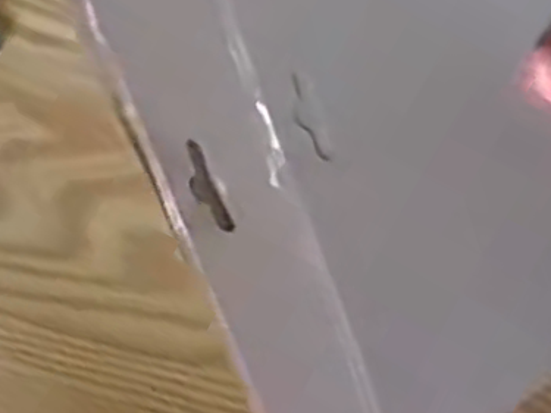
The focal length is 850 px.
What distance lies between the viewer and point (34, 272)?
0.35 metres

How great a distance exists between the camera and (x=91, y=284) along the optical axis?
13.82 inches

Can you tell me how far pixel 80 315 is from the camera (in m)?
0.35

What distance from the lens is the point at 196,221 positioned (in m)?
0.23

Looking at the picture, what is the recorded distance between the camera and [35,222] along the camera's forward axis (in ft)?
1.17

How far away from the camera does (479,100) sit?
305 mm

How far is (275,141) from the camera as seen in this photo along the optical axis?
0.24 m

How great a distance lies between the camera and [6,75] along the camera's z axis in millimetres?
369
